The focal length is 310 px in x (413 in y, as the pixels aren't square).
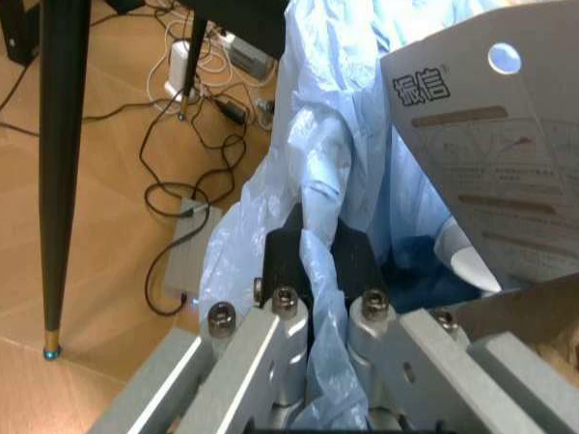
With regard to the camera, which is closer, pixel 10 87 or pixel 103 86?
pixel 10 87

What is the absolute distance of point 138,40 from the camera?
1.332 metres

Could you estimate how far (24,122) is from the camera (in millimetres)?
934

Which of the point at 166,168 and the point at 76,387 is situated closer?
the point at 76,387

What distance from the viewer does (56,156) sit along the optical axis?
0.415 m

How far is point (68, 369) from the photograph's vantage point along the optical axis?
0.679m

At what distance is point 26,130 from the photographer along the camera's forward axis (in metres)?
0.923

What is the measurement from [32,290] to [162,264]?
0.973ft

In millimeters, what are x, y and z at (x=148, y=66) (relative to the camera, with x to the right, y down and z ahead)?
(-584, -466, 1278)

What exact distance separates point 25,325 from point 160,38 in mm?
1065

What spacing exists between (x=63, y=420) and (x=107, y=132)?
0.680 metres

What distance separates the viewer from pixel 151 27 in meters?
1.414

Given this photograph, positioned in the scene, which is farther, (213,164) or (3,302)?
(213,164)

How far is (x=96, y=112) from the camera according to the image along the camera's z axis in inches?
41.62

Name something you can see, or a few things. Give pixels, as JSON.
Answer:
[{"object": "light-blue bag", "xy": [337, 134]}]

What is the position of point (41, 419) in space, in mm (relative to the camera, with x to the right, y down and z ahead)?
(-509, 311, 622)

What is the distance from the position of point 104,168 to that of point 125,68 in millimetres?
417

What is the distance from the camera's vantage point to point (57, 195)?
0.450 meters
